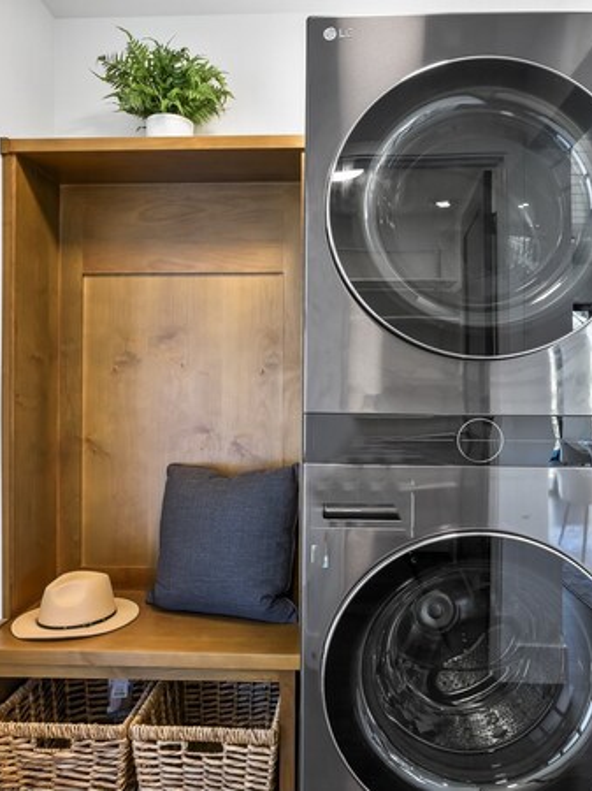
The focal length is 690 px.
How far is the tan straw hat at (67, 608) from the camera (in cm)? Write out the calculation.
Edges: (12, 622), (140, 612)
True size ≈ 32.6 cm
Size in pixels = √((140 − 12)² + (622 − 612)²) = 128 px
Distance = focal length × true size ÷ size in pixels = 690 × 32.6 ÷ 128 = 175.7 cm
